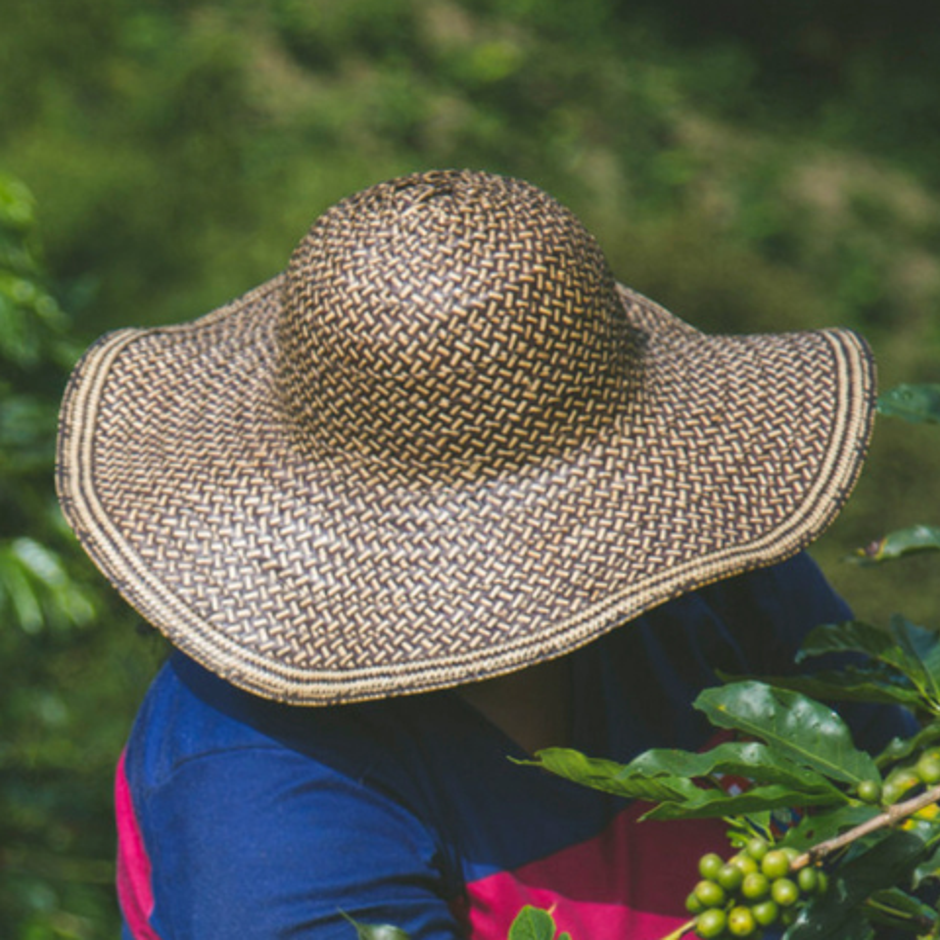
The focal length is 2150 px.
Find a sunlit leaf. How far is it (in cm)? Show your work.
Position in the image: (731, 764)
Endpoints: (627, 764), (831, 784)
Apparent size = sqrt((831 - 627)**2 + (784 - 764)**2) = 205 px
Real size ~ 8.9 cm
Depth = focal length * real size / apparent size = 2150 * 8.9 / 205 = 93.3 cm
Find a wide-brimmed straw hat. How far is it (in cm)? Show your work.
Position in the image: (441, 449)
Endpoints: (59, 490), (870, 408)
Apparent size = sqrt((870 - 59)**2 + (490 - 408)**2) = 815 px
Real size ~ 43.1 cm
Depth = focal length * real size / apparent size = 2150 * 43.1 / 815 = 113.7 cm
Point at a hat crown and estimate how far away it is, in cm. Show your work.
Position in the image: (451, 328)
Endpoints: (279, 324), (631, 331)
Apparent size = sqrt((631 - 279)**2 + (331 - 324)**2) = 352 px
Real size ~ 18.5 cm
Depth = focal length * real size / apparent size = 2150 * 18.5 / 352 = 113.0 cm
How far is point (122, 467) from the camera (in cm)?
118.9
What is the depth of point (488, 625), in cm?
109.3
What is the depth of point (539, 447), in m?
1.149
